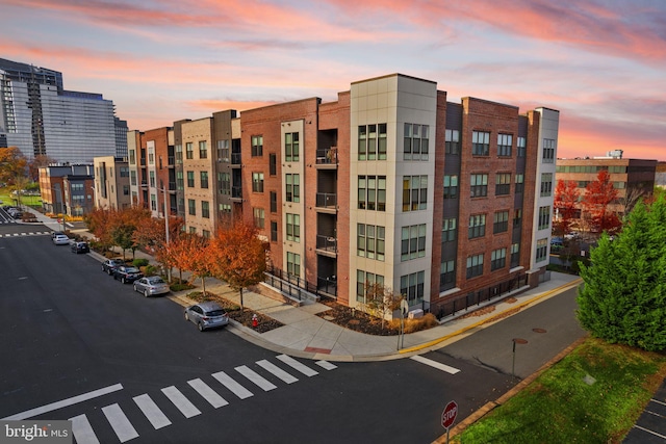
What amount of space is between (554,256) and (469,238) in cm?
2777

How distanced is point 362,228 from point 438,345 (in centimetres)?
887

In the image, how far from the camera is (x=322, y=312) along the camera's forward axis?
1088 inches

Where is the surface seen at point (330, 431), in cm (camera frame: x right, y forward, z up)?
(-9, 1448, -747)

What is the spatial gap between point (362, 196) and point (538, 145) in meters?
19.4

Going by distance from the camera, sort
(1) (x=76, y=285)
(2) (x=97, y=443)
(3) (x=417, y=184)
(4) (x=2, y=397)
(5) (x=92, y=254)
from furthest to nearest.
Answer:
(5) (x=92, y=254), (1) (x=76, y=285), (3) (x=417, y=184), (4) (x=2, y=397), (2) (x=97, y=443)

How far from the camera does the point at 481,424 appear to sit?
1436 cm

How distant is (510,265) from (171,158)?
41.8 metres

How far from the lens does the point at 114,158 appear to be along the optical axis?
227 ft

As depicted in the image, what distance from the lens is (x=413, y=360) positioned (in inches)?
816

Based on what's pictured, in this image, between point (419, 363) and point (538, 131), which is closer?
point (419, 363)

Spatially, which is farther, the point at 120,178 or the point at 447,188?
the point at 120,178

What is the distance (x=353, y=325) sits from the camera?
82.5ft

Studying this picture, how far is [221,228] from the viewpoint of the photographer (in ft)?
111

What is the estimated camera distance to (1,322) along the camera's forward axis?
25609 mm

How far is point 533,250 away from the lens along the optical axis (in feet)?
123

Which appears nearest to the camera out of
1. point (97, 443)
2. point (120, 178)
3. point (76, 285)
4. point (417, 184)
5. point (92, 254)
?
point (97, 443)

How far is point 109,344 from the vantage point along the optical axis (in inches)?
879

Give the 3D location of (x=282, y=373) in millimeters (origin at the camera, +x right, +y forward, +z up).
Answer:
(-2355, 18922, -7091)

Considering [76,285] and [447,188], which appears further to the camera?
[76,285]

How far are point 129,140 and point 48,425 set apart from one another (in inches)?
2143

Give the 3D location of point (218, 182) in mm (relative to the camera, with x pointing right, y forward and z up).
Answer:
(-12346, 43531, 4246)

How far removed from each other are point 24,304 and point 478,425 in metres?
31.6
